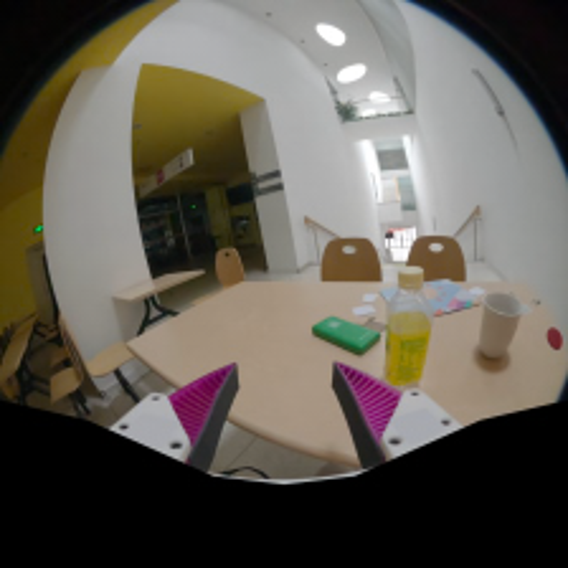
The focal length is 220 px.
Operator: Depth to the surface at (x=105, y=295), please.
A: 0.13 m
B: 0.28 m
C: 0.60 m
D: 1.27 m
Robot: D
Operator: If I'm looking through this camera, how far away is the surface at (x=313, y=290)?
A: 0.19 m
B: 0.74 m
C: 0.47 m
D: 0.30 m
Robot: B
Operator: Less than 0.8 m from the camera: is that where the round wooden table at (x=267, y=343) is?
A: Yes
B: No
Robot: A
Operator: Guess how far the surface at (x=270, y=138) is from the lens.
A: 3.09 m
B: 5.15 m
C: 1.85 m
Robot: A
Operator: closer to camera: the surface at (x=280, y=171) or the surface at (x=343, y=272)?
A: the surface at (x=343, y=272)
B: the surface at (x=280, y=171)
Robot: A
Operator: Is the surface at (x=171, y=297) less than 2 m from the camera?
A: No
B: Yes
Robot: A
Operator: How far away from the viewer does the surface at (x=138, y=282) sit?
A: 0.85 m
B: 2.75 m
C: 0.47 m
D: 1.53 m
Robot: D
